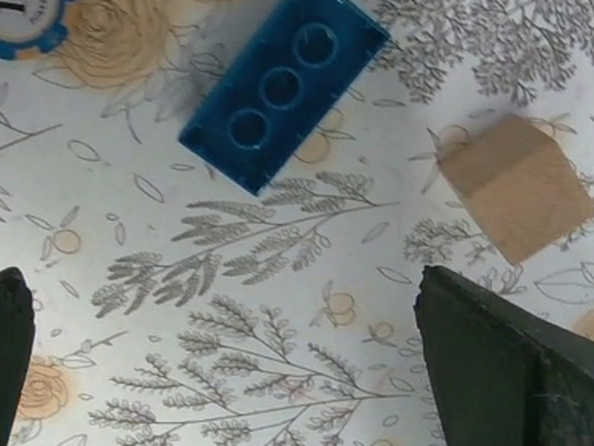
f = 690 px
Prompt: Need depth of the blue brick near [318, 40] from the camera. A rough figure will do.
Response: 21 cm or so.

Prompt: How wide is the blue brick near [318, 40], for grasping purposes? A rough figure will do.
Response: My estimate is 3 cm.

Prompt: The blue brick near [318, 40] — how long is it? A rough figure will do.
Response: Approximately 6 cm.

